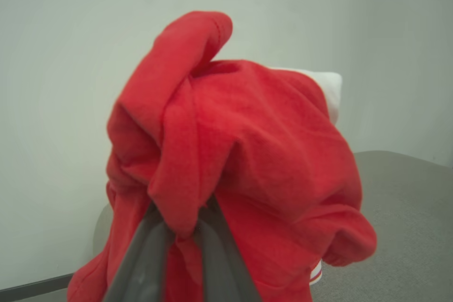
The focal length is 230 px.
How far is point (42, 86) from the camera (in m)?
0.479
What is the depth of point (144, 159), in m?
0.085
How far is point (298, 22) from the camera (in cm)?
58.5
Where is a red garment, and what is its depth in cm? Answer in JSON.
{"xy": [221, 129], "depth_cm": 7.8}
